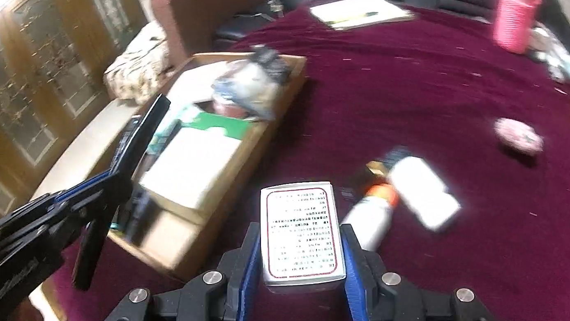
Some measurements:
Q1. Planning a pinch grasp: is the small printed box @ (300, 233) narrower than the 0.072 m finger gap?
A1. yes

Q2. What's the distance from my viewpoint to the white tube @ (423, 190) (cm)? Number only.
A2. 18.0

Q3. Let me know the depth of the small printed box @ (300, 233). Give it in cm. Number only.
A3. 10.4

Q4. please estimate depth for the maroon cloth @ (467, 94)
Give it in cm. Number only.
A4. 28.3

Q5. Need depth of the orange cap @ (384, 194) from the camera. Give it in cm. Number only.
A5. 19.5

